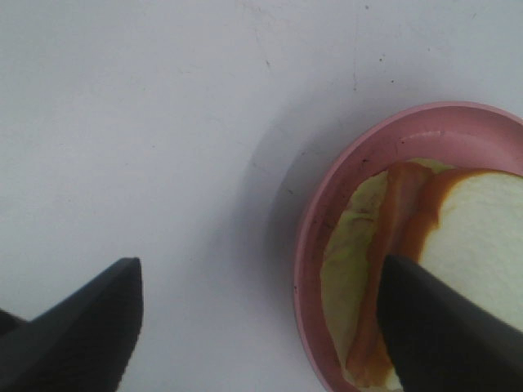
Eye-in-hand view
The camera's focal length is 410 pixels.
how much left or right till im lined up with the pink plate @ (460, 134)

Right: 5.1 in

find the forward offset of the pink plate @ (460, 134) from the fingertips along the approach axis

Approx. 5.9 in

